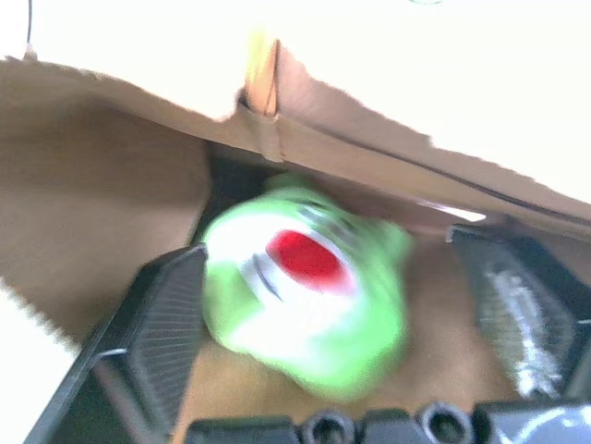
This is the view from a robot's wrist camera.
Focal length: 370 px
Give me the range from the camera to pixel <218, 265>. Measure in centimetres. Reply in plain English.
Measured from the camera, pixel <218, 265> is 12.7 centimetres away.

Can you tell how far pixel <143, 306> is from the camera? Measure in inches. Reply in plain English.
From where the picture was taken, pixel <143, 306> is about 2.7 inches away.

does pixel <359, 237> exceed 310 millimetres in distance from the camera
no

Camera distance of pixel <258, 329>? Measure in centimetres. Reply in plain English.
Seen from the camera, pixel <258, 329> lies at a depth of 12.4 centimetres.

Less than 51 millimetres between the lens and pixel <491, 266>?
no

